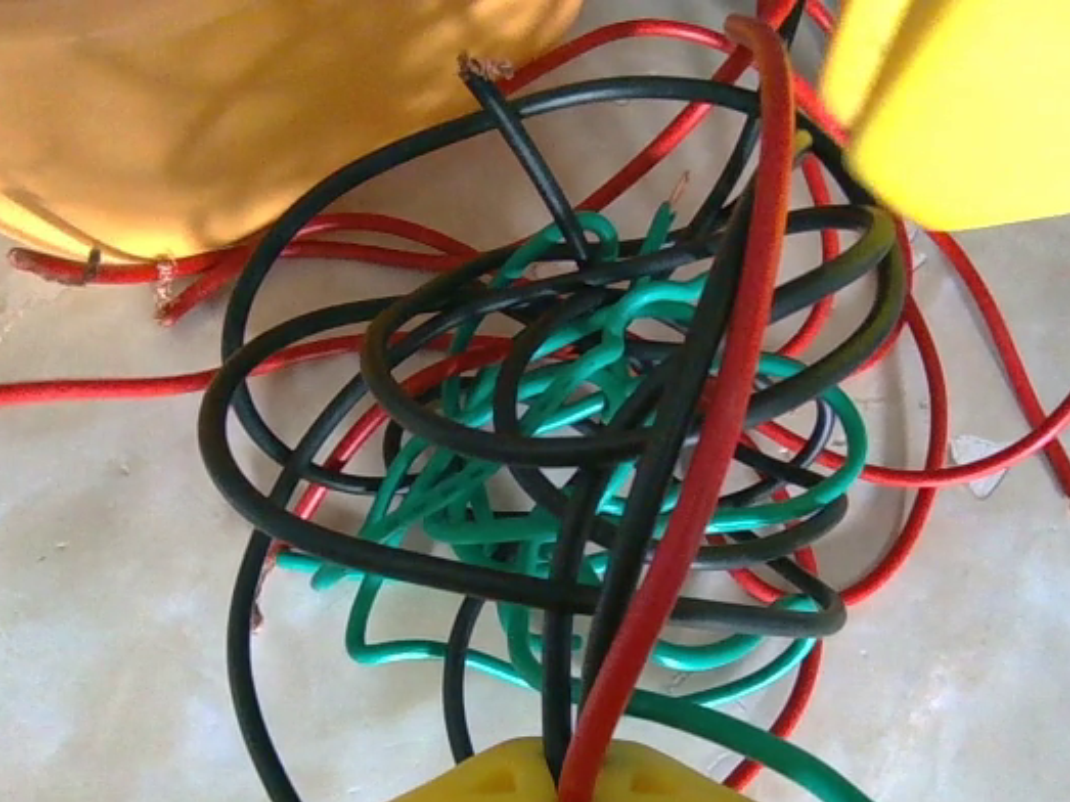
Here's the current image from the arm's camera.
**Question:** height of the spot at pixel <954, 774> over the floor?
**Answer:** About 0.0 cm

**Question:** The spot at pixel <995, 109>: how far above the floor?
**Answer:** About 8.9 cm

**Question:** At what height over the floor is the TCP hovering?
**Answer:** About 4.3 cm

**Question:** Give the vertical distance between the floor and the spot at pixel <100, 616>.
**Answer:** About 0.0 cm

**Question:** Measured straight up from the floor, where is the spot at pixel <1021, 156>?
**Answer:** About 8.6 cm

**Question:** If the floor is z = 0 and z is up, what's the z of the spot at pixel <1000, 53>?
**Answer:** About 9.4 cm

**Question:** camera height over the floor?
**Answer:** About 14.2 cm

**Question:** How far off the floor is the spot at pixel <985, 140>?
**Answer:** About 8.6 cm

